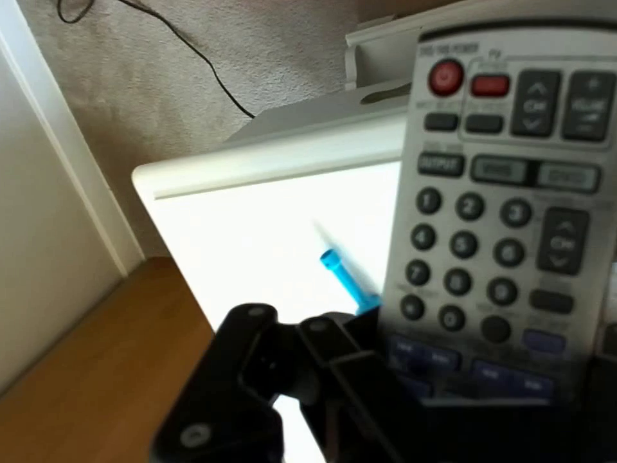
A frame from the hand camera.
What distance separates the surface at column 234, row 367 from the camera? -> 10.5 centimeters
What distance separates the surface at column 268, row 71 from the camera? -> 102.7 centimeters
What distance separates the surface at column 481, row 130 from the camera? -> 10.2 centimeters
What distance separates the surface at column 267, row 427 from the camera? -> 9.5 centimeters
